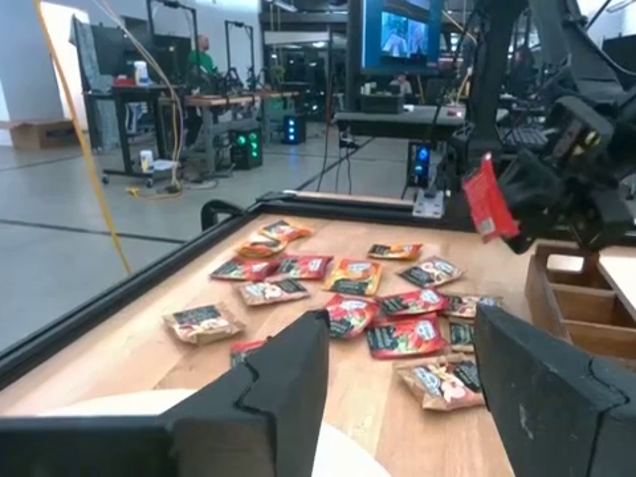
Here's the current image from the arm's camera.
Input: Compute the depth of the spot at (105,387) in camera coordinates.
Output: The depth is 36.4 centimeters.
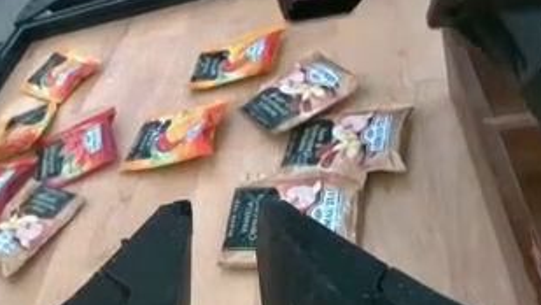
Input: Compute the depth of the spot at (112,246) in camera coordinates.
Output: The depth is 35.4 centimeters.
